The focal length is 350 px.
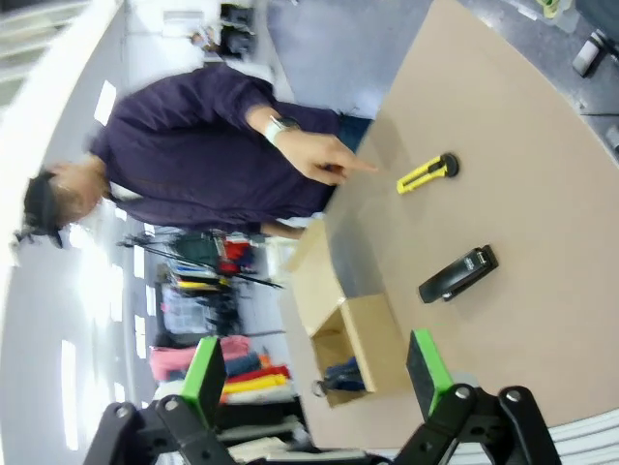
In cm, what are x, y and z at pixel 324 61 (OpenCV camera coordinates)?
(12.5, -146.9, 264.2)

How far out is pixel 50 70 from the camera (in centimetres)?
254.8

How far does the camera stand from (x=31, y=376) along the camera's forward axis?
80.86 inches

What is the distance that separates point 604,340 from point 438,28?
479mm

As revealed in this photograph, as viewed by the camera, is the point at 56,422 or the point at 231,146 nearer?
the point at 231,146

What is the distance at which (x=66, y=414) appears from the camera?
2.538 metres

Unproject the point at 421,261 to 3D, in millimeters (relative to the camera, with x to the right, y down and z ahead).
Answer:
(184, 34, 558)

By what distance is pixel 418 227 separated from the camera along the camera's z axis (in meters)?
0.558

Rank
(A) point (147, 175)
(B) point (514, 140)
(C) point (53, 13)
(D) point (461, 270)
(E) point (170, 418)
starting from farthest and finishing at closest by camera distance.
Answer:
(C) point (53, 13), (A) point (147, 175), (D) point (461, 270), (B) point (514, 140), (E) point (170, 418)

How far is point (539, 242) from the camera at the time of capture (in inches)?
13.59

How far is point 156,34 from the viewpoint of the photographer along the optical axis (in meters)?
4.006

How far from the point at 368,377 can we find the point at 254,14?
15.830ft

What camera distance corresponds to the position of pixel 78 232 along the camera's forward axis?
12.453ft

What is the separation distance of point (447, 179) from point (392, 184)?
145 mm

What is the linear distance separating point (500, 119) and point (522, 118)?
35mm

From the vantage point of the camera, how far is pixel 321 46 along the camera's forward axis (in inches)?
104.62

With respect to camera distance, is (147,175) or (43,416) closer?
(147,175)

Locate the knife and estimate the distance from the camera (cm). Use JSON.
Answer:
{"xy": [426, 173], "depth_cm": 52.2}
